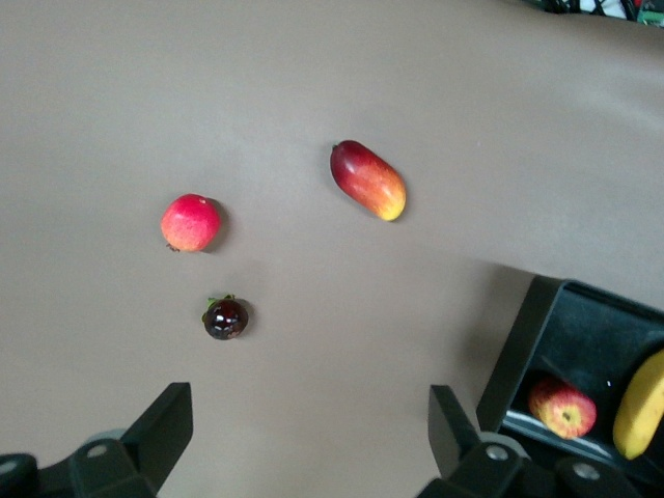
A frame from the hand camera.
The banana sits 513 mm from the camera.
The real width of the small dark fruit @ (226, 316) is roughly 61 mm.
A grasp on the pinkish-red round fruit @ (190, 222) requires a jaw opening of about 83 mm.
From the lens, the apple @ (556, 404) is about 499 mm away.
The estimated distance from the small dark fruit @ (226, 316) to the pinkish-red round fruit @ (190, 222) is 138 mm.
